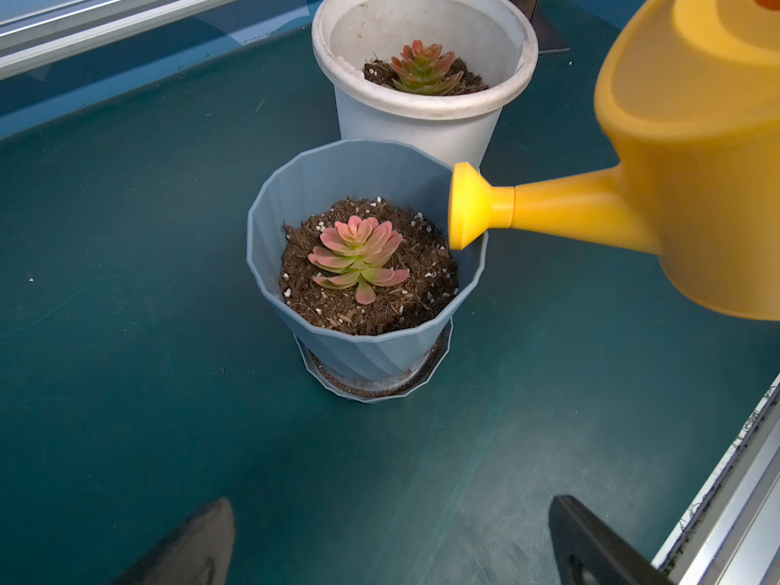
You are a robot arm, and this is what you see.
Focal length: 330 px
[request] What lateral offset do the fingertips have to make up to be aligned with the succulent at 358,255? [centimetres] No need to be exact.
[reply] Left: 2 centimeters
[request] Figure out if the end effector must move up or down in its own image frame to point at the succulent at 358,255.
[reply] Up
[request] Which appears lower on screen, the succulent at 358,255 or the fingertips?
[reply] The fingertips
